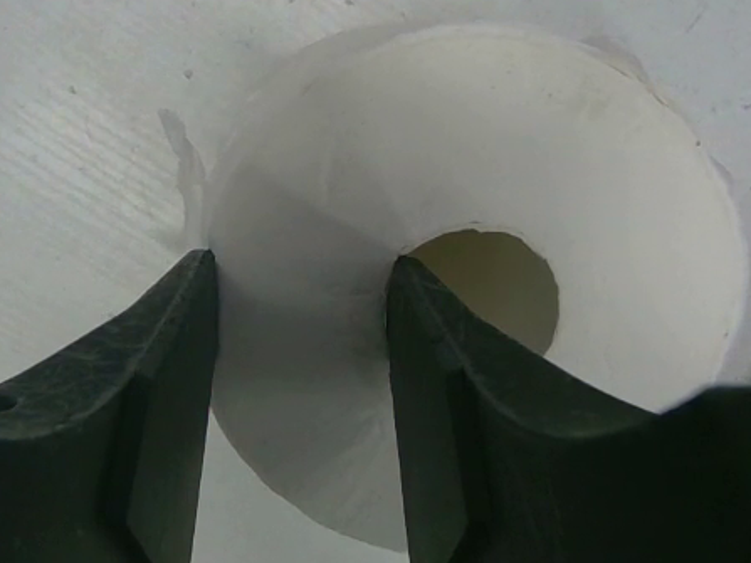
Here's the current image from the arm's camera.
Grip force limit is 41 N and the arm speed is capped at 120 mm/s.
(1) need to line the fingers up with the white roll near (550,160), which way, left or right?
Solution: Right.
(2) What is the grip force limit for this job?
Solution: 41 N
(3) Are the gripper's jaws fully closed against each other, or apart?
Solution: Apart
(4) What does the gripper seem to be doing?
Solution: Grasping a white roll
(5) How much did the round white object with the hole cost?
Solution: The photo can't show what it cost.
